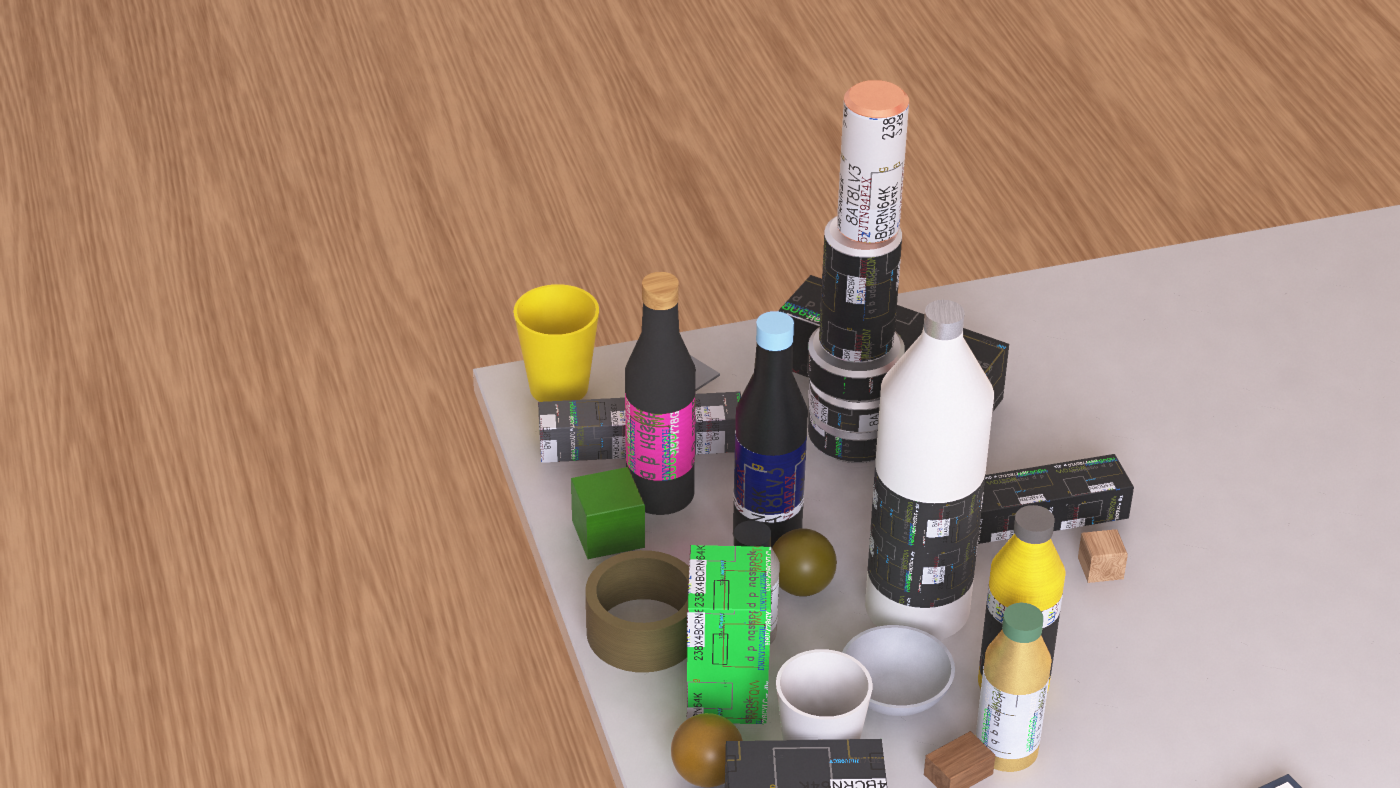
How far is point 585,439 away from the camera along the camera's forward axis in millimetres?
2198

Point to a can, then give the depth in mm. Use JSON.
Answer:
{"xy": [872, 161], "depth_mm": 2028}

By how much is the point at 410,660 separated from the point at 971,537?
148.5cm

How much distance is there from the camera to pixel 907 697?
78.37 inches

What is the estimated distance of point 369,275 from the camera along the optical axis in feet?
13.070

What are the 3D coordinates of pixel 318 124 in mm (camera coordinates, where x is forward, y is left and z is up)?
(4318, 665, 470)

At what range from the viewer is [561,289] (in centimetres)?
226.4

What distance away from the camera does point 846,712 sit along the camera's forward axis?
1.922 m

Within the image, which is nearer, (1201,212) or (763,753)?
(763,753)

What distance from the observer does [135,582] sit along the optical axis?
3.435 m

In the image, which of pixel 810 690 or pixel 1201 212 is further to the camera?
pixel 1201 212

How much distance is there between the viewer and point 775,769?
6.024ft

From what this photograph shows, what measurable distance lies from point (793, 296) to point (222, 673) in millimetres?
1325

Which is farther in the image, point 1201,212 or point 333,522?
point 1201,212

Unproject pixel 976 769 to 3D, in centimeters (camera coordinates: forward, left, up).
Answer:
(191.4, -21.4, -29.0)

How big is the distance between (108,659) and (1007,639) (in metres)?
1.786

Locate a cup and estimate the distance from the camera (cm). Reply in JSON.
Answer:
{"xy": [823, 696], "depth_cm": 192.5}

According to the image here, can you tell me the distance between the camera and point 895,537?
1981mm

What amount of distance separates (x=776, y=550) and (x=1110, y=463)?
0.318 m
